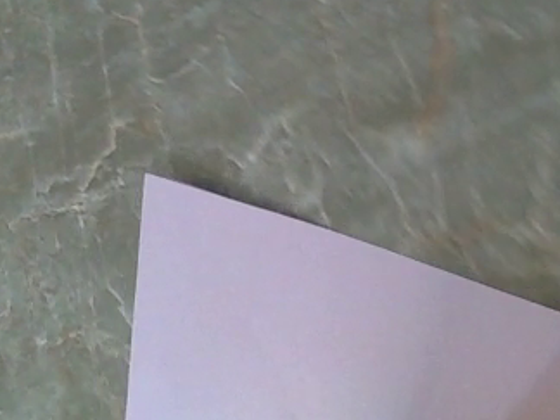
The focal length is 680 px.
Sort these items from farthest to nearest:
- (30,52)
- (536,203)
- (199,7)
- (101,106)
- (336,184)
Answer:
(30,52) → (101,106) → (199,7) → (336,184) → (536,203)

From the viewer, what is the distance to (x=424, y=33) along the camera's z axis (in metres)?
0.091

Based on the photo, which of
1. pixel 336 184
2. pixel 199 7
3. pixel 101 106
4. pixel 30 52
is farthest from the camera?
pixel 30 52

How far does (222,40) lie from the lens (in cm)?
12.2

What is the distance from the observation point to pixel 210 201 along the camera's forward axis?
0.124 m

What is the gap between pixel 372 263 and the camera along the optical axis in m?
0.098

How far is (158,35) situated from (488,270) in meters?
0.082

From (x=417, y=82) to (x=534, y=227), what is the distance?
0.086 ft

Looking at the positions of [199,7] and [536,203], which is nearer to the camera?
[536,203]

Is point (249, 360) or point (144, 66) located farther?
point (144, 66)

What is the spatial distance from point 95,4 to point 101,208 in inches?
1.68

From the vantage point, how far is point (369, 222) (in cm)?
9.9

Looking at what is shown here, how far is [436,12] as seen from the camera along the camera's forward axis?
8.9 cm

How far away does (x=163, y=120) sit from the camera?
0.135 meters

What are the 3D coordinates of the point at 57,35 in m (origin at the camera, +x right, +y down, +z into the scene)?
(-0.049, -0.039, 0.162)

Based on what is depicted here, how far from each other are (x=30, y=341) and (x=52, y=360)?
0.037ft

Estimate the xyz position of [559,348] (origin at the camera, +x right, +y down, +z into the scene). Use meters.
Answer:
(0.034, 0.017, 0.078)

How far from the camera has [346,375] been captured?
10.2 cm

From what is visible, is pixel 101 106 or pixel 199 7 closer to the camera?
pixel 199 7

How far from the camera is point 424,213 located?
0.302 feet

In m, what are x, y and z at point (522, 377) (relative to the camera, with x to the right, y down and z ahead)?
(0.031, 0.021, 0.082)
